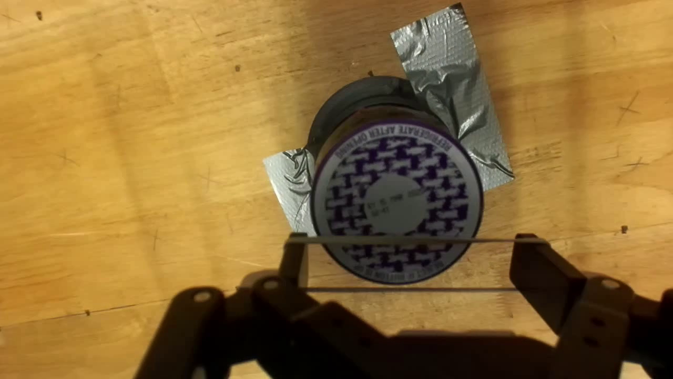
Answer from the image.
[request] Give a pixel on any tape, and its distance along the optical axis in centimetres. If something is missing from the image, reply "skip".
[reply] (451, 79), 26.1 cm
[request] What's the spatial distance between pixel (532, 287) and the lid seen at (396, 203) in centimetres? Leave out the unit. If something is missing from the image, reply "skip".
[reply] 5.9
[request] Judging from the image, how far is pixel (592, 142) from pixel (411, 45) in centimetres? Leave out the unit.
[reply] 14.2
